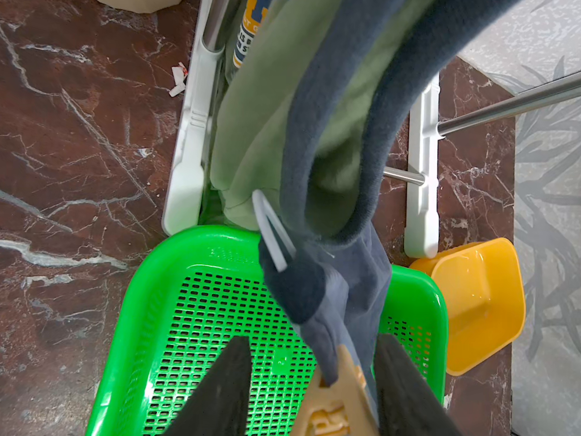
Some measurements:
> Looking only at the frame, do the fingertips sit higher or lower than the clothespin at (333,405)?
higher
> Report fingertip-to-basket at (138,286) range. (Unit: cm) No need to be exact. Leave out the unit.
19
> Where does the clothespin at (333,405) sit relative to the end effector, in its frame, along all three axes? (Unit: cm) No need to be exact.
1 right; 1 down; 1 back
